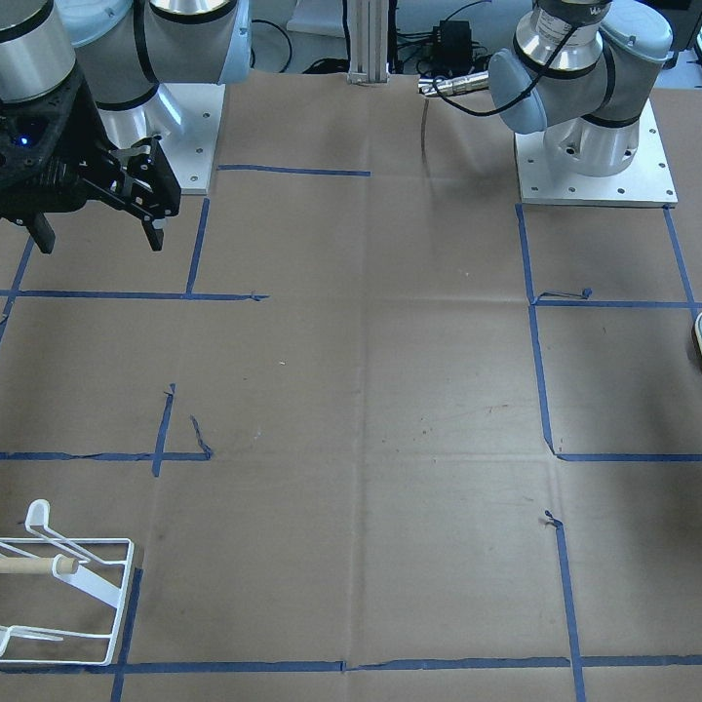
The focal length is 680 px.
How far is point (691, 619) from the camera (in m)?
0.773
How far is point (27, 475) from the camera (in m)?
0.825
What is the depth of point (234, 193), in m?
1.050
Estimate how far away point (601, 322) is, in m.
0.976
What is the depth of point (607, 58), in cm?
92.2
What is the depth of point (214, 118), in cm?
112.8
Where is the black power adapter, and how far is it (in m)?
(456, 46), 2.269 m
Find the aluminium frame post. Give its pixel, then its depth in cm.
(369, 19), 109.1 cm
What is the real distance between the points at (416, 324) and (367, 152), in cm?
33.9
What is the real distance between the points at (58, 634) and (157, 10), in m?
0.765
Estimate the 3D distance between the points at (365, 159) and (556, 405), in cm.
51.1
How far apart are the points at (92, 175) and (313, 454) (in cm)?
44.0
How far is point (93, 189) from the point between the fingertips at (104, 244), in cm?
8.7
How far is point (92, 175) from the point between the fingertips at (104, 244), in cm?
9.2
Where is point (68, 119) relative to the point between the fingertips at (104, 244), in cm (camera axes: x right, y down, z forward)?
3.9, -6.1, -13.7
